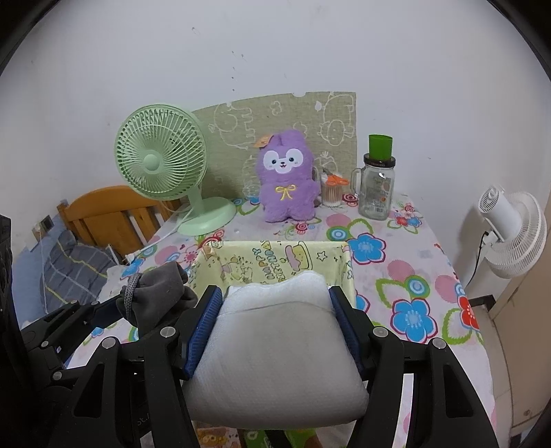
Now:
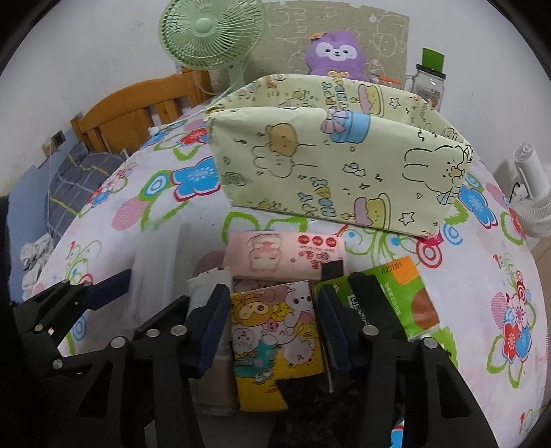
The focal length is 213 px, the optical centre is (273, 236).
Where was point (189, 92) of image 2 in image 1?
[159, 203]
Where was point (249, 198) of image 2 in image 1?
hidden
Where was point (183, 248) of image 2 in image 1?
hidden
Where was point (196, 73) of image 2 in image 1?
hidden
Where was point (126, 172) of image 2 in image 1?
hidden
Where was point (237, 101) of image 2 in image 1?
hidden
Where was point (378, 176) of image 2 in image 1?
hidden
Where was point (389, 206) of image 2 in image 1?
hidden
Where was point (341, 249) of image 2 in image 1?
hidden
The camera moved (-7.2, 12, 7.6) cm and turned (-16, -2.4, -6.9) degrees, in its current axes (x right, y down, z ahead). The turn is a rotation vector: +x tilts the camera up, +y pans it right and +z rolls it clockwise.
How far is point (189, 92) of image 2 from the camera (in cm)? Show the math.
Match in image 1: (159, 203)
Lens distortion: too large to triangulate
Estimated depth ≈ 51.4 cm
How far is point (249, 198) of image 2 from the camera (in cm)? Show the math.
Match in image 1: hidden, so can't triangulate
Estimated depth ≈ 18.3 cm
